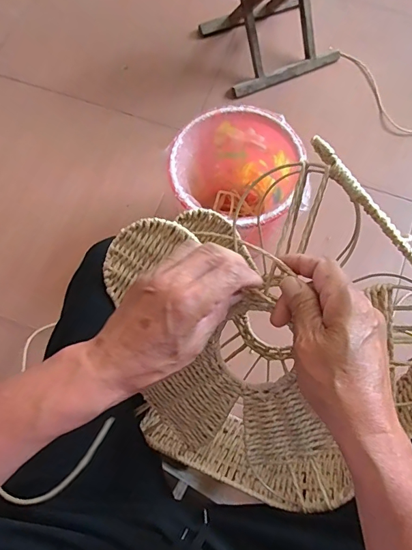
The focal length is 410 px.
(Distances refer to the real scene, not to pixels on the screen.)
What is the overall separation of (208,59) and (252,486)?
1073 mm

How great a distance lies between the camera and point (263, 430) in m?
0.417

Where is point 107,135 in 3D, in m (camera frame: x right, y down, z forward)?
(-0.241, -0.341, 1.034)

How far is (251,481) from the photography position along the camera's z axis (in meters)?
0.451

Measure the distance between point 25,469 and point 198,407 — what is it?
18.3cm

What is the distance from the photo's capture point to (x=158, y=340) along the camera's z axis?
309 millimetres

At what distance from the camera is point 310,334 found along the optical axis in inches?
12.03

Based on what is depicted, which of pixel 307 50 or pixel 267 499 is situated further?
pixel 307 50

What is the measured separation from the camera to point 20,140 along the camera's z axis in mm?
1044

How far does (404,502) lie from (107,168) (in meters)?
0.968

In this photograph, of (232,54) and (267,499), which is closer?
(267,499)

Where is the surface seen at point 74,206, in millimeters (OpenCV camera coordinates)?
(-327, -168, 1039)

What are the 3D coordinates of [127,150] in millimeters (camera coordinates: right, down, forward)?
(-193, -307, 1041)

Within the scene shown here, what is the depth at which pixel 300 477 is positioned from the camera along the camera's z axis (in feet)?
1.513

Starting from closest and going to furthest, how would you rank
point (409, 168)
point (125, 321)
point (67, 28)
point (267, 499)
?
point (125, 321), point (267, 499), point (409, 168), point (67, 28)

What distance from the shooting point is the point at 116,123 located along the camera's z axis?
1.029 metres

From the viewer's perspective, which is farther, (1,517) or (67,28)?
(67,28)

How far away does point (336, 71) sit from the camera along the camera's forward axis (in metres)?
1.097

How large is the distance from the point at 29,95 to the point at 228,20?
1.888 ft

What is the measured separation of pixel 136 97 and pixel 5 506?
3.300 ft

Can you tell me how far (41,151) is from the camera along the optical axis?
1.032 metres

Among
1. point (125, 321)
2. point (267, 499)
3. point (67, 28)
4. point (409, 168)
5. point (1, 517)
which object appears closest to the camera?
point (125, 321)

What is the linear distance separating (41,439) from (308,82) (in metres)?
1.085
